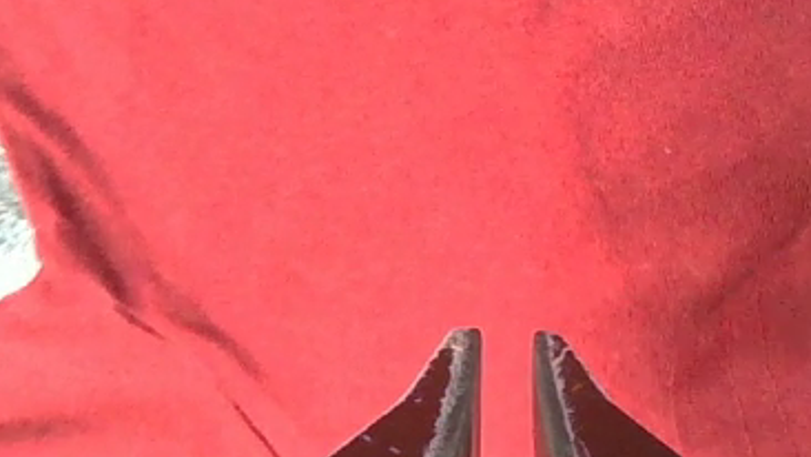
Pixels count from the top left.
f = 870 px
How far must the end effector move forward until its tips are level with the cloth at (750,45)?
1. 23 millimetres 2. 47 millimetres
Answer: 2
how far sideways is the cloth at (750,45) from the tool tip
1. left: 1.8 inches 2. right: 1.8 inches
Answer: 2
